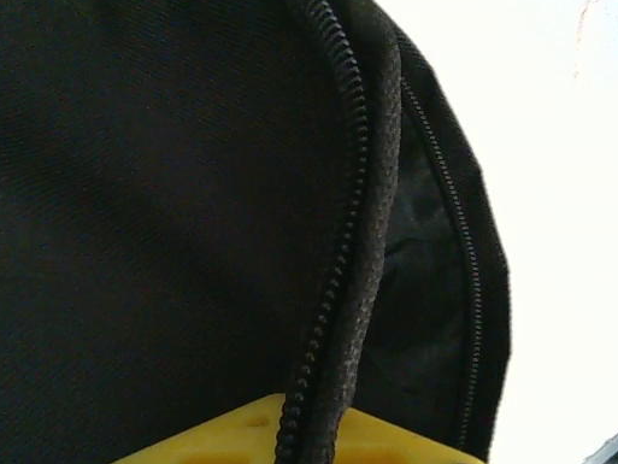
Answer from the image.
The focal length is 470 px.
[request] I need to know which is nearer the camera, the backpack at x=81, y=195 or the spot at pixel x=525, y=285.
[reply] backpack at x=81, y=195
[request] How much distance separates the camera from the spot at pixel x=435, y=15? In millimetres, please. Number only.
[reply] 250
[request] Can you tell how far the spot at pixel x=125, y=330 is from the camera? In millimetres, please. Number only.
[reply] 133
